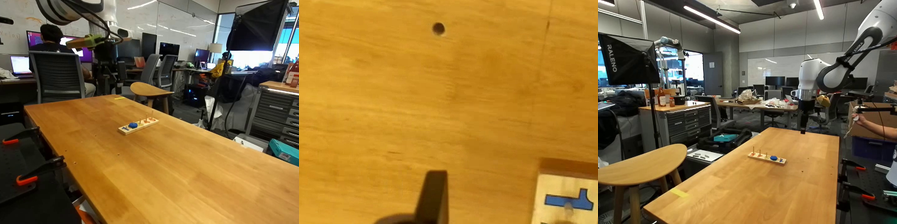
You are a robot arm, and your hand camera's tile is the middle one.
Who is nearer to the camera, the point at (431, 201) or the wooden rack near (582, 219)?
The point at (431, 201) sits closer.
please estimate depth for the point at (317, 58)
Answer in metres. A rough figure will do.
It's 0.37 m away.
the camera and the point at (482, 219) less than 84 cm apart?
Yes
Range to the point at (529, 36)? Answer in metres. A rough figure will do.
It's about 0.33 m away.
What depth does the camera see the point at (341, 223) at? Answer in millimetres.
411 mm or so.
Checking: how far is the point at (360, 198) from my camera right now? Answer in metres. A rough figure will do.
Roughly 0.40 m from the viewpoint.
